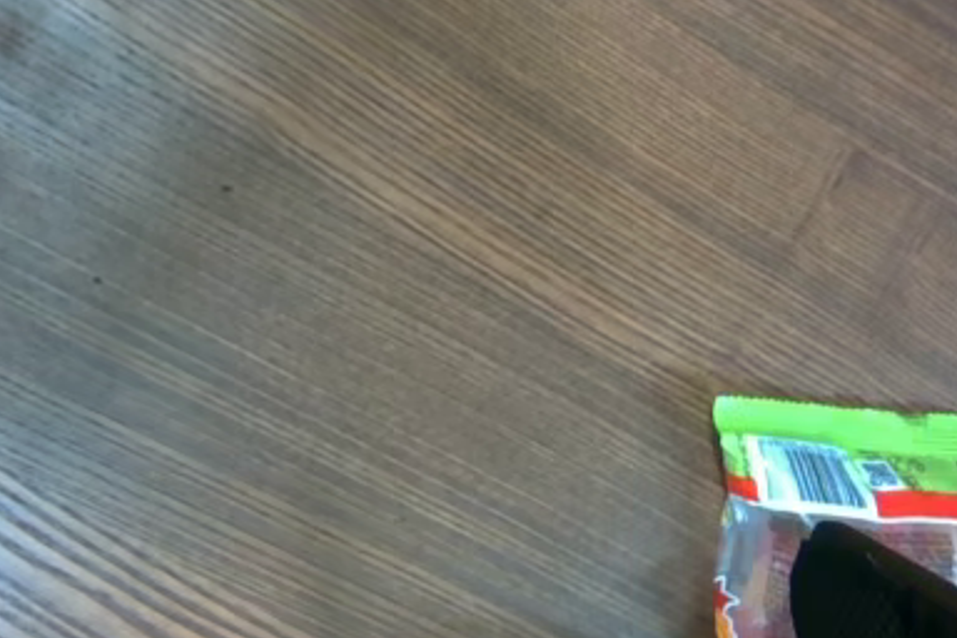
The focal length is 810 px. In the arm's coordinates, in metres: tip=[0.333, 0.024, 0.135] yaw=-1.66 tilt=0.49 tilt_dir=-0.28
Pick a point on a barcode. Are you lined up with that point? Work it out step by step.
Barcode: at (806, 467)
Going straight down, the gripper lands at: (339, 409)
Error right in the picture ≈ 0.147 m
Error up in the picture ≈ -0.018 m
Picture right, in the arm's axes = (cos(yaw), sin(yaw)) = (cos(-1.66), sin(-1.66)) = (-0.089, -0.996)
Picture up, in the arm's axes = (-sin(yaw), cos(yaw)) = (0.996, -0.089)
Move = error right × picture right + error up × picture up = 0.147 × (-0.089, -0.996) + (-0.018) × (0.996, -0.089) = (-0.031, -0.145) m
Goal = tip + move = (0.333, 0.024) + (-0.031, -0.145) = (0.302, -0.121) m
Length of the move = √((-0.031)² + (-0.145)²) = 0.148 m
Lined up (within 0.02 m)? 0.148 ≥ 0.02, so no
